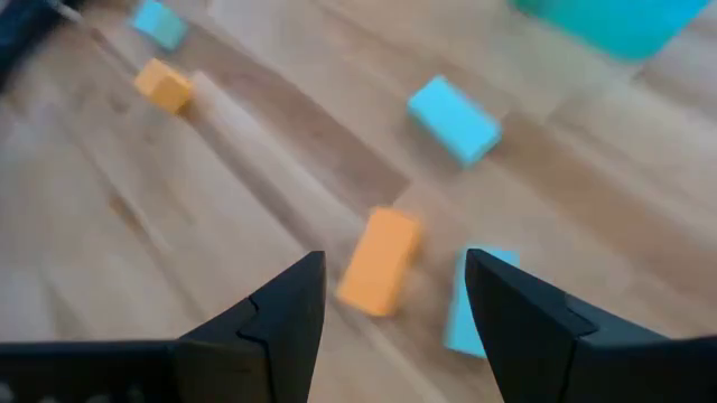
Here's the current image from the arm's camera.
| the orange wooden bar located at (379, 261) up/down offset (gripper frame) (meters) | down: 0.05 |
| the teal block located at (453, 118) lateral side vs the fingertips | right |
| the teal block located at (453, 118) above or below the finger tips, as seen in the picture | above |
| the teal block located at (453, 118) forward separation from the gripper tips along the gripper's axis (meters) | 0.15 |
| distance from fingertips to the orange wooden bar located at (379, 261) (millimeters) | 110 |
